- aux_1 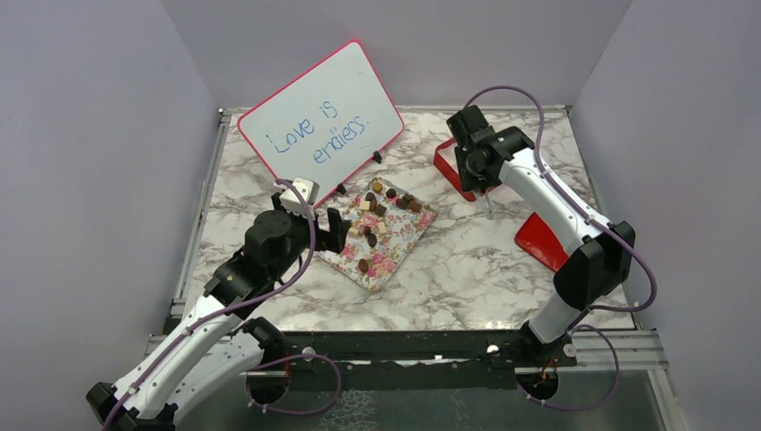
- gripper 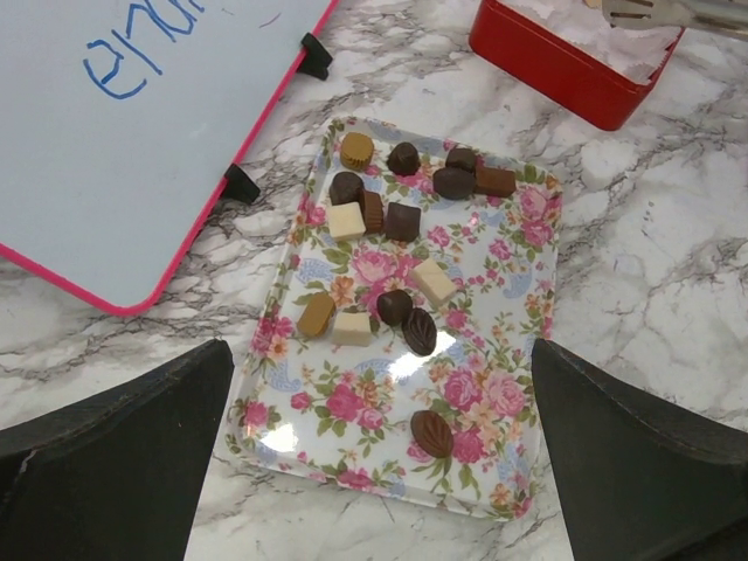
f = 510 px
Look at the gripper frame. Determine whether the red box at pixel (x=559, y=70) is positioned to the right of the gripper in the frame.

yes

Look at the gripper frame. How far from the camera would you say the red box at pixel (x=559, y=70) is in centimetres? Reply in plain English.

Its depth is about 48.2 centimetres.

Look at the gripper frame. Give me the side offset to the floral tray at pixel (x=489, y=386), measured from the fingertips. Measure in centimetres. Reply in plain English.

Maybe 7.2 centimetres to the right.

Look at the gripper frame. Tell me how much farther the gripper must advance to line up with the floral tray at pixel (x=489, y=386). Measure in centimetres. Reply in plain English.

Roughly 10.6 centimetres ahead of the tips.

